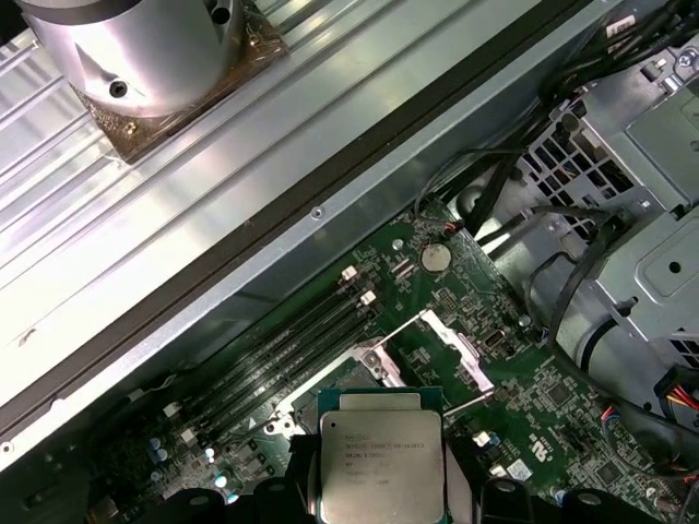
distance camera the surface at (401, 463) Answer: That's 0.142 m.
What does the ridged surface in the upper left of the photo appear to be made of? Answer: Metal, likely aluminium
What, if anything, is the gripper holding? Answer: A computer processor
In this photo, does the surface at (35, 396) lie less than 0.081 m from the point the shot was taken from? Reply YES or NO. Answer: NO
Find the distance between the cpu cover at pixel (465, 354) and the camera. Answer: Close to 0.244 m.
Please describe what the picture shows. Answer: A processor is held at the bottom of the view above a green circuit board in an open metal computer chassis, with black cables to the right and a grooved metal surface bearing a silvery cylindrical part at the upper left.
